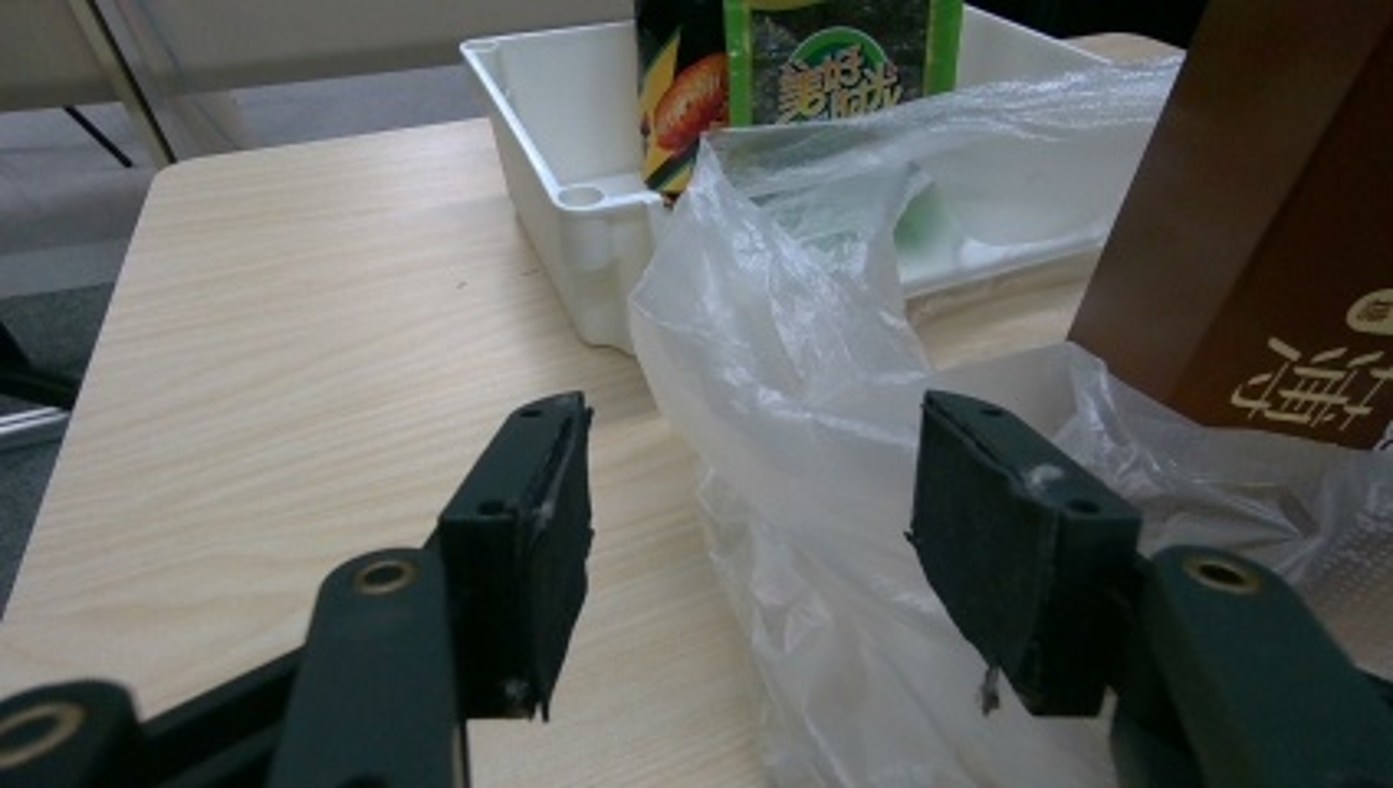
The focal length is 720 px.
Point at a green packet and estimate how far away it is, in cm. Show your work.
Pixel: (832, 57)
Edges: (730, 62), (954, 62)
Size in the image = 954 - 730 = 224 px
Real size ~ 10.3 cm
Distance from the camera = focal length * real size / size in the image = 720 * 10.3 / 224 = 33.1 cm
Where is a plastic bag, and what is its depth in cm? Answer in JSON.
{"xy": [776, 343], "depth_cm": 17.2}
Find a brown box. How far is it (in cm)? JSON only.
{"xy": [1236, 313], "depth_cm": 11.5}
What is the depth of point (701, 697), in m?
0.20
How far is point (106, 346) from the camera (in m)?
0.30
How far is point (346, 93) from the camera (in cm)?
212.5
